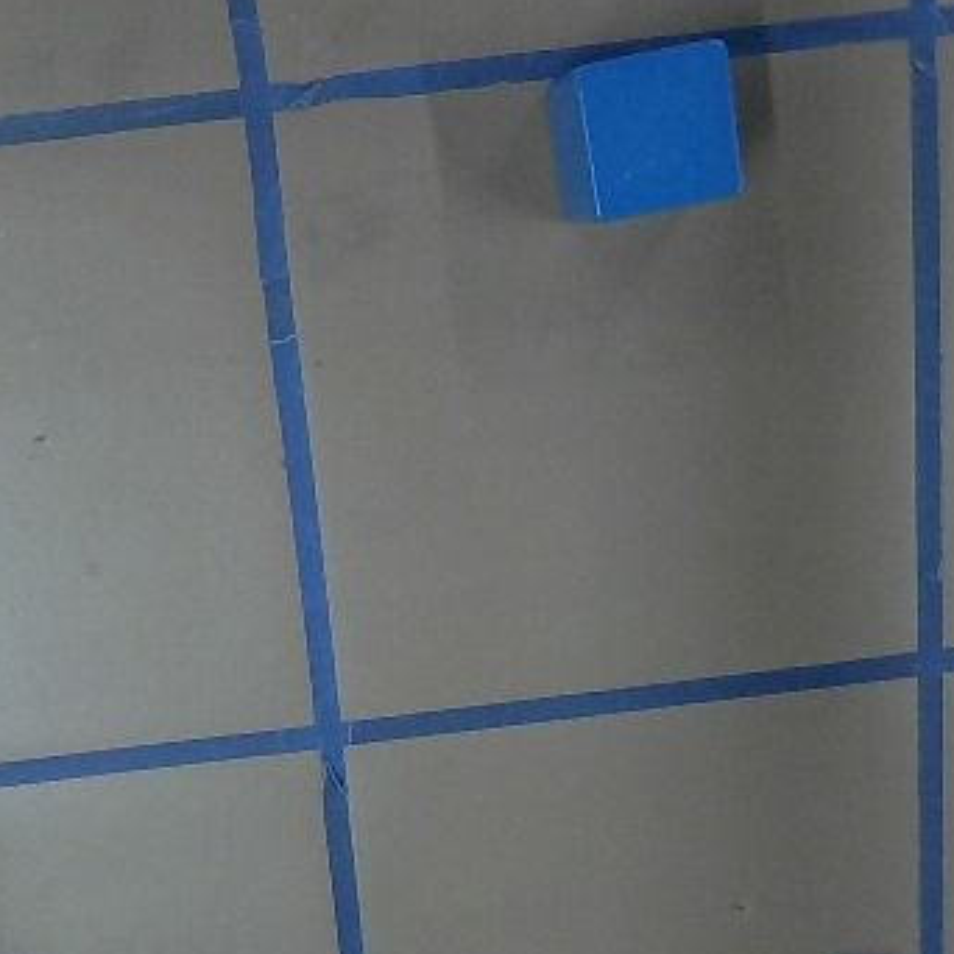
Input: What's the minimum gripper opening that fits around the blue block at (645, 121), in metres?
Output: Just about 0.058 metres.
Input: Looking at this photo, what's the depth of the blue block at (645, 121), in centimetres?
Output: Around 41.4 centimetres.
